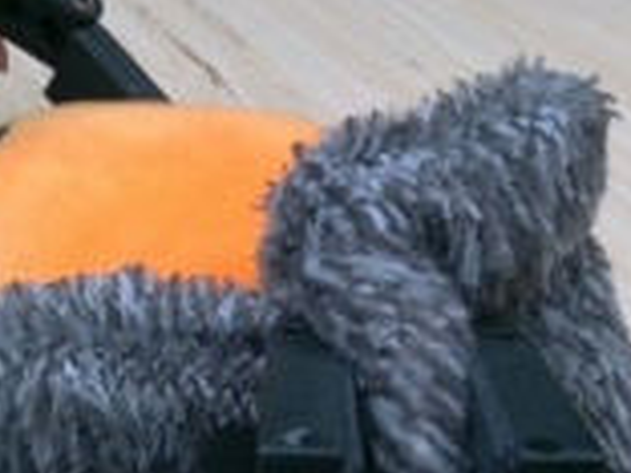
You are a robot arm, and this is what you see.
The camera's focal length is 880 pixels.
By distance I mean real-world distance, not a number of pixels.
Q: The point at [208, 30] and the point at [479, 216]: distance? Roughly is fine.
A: 341 millimeters
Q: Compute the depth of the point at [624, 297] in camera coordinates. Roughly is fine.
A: 274 millimeters
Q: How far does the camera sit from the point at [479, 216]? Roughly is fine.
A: 97 millimeters
